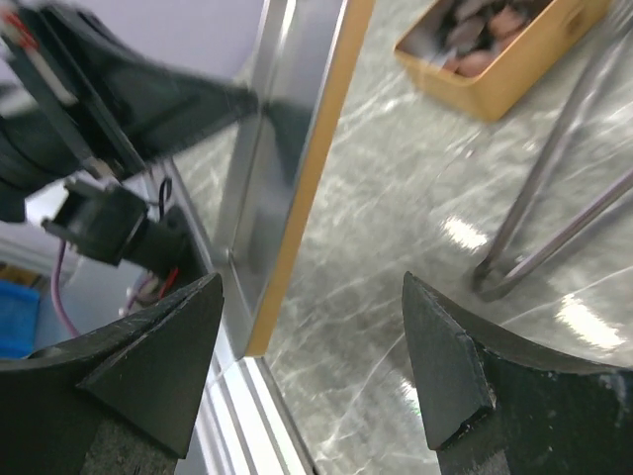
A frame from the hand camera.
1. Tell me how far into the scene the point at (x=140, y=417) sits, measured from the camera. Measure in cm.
Its depth is about 8.5 centimeters.
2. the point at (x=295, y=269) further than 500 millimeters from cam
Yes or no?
no
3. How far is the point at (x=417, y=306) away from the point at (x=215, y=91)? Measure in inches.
Estimated: 7.2 inches.
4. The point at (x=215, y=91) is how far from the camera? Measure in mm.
232 millimeters from the camera.
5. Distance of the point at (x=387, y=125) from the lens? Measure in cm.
Depth: 39.8 centimeters.
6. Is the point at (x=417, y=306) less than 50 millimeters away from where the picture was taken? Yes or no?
no
